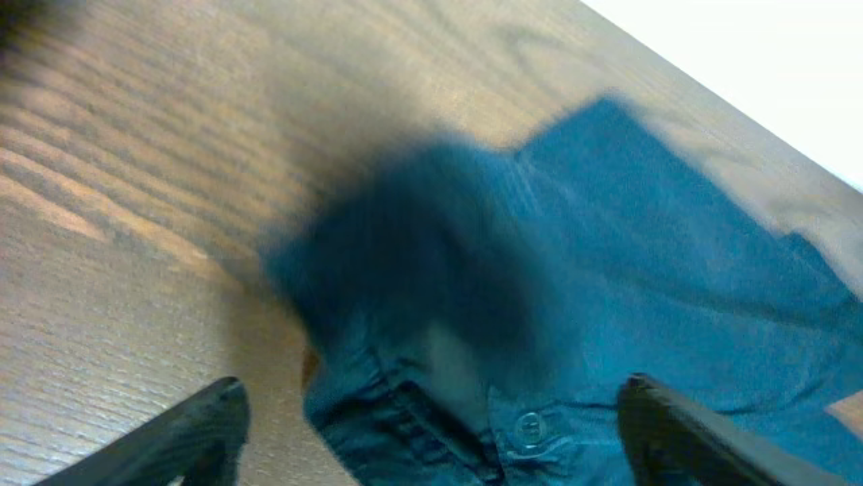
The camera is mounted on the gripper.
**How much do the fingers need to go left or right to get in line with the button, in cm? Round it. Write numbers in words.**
Six centimetres to the right.

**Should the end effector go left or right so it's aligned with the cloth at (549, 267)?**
Right.

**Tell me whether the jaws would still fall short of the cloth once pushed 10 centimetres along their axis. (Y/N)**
Y.

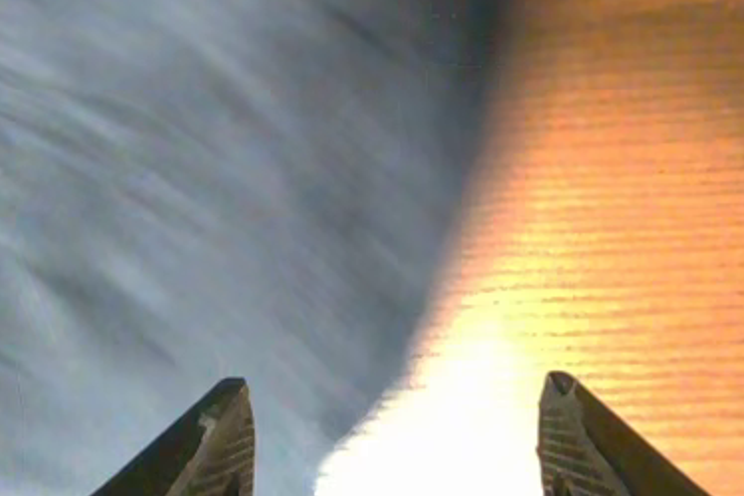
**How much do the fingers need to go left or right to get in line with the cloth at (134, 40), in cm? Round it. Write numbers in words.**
Nine centimetres to the left.

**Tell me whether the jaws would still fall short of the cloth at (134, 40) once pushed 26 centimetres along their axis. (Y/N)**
N.

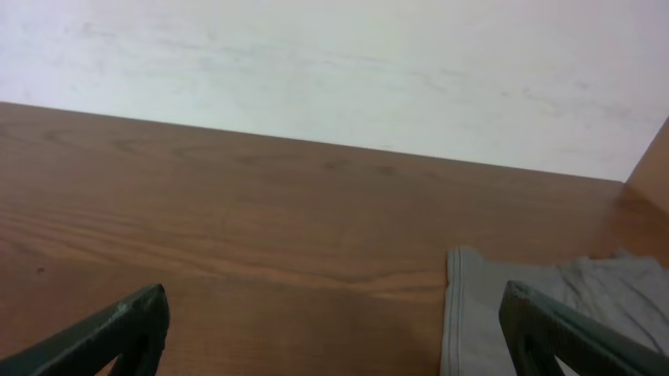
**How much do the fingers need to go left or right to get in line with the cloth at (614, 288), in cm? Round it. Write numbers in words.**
Twenty-six centimetres to the right.

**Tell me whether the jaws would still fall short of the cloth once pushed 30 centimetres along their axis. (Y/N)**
N.

